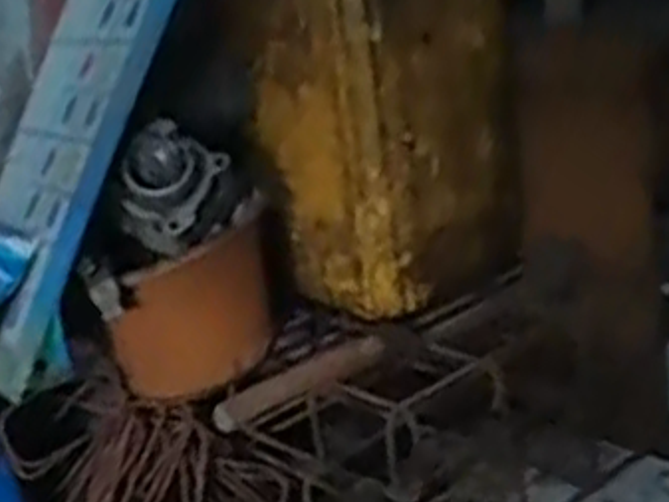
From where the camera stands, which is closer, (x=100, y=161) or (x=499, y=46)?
(x=100, y=161)

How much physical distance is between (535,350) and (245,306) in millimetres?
346

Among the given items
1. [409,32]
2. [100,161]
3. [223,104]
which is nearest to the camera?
[100,161]

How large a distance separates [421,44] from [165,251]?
0.302 metres

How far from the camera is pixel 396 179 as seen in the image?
3.689ft

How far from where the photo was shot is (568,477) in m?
1.237

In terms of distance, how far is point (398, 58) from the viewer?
1.102 metres

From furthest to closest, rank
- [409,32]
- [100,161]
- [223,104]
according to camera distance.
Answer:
[223,104] → [409,32] → [100,161]

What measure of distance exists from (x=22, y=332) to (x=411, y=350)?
455mm

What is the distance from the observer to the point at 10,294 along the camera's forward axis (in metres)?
0.982

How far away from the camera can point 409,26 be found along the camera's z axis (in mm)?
1085

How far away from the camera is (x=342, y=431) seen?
4.133 feet

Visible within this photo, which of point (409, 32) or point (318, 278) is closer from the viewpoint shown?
point (409, 32)

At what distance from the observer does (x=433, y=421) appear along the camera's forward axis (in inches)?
44.79

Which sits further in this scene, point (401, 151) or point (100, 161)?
point (401, 151)

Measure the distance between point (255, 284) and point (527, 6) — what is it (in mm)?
405

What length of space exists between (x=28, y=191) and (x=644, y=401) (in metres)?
0.713

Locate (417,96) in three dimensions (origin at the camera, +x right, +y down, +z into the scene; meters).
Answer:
(0.078, -0.145, 1.114)

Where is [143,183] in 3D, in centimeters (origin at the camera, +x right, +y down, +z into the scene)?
(-16.1, -5.7, 100.4)

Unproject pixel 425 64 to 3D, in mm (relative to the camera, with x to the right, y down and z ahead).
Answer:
(85, -173, 1107)

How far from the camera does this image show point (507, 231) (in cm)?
123.4

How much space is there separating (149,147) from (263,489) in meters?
0.356

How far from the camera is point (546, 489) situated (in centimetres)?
121.2
